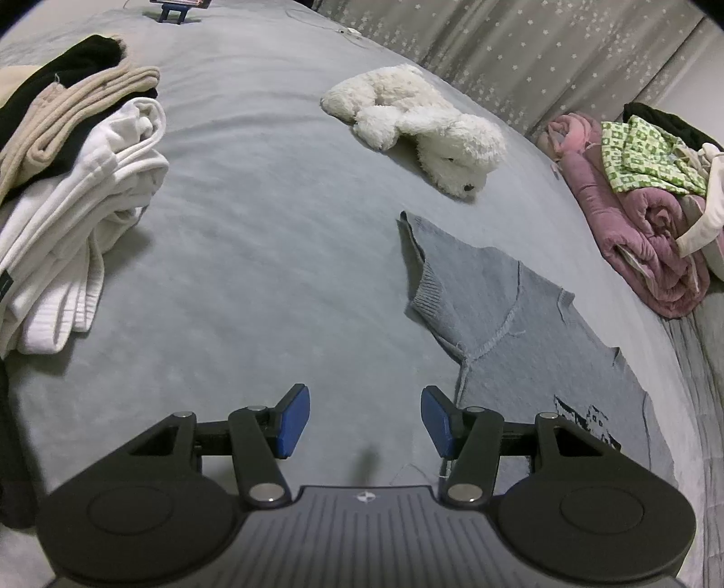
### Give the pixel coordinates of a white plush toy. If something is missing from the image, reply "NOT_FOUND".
(421, 127)

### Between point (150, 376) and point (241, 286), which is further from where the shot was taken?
Point (241, 286)

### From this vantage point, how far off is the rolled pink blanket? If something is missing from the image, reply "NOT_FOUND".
28.0 inches

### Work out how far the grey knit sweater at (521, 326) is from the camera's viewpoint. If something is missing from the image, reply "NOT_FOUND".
13.8 inches

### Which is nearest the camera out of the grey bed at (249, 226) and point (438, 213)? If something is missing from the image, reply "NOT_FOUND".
The grey bed at (249, 226)

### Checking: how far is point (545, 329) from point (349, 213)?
10.8 inches

